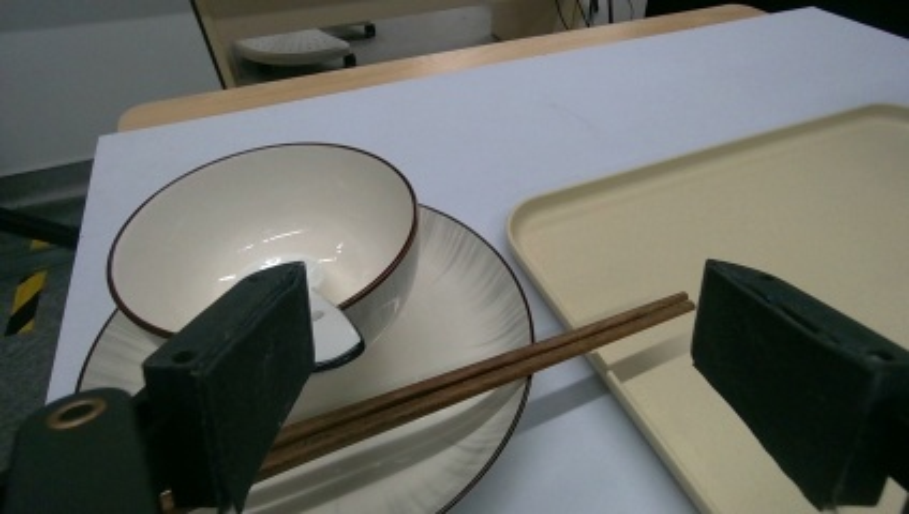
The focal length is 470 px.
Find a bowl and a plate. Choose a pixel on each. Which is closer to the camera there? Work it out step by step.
Bowl: pixel (307, 202), depth ≈ 22.4 cm
Plate: pixel (406, 472), depth ≈ 17.7 cm
Comparison: 17.7 < 22.4
Closer to the camera: plate
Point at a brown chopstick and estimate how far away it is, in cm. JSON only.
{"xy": [326, 433], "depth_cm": 15.4}
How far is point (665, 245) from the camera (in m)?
0.271
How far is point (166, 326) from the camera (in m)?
0.170
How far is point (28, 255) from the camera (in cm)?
105.8
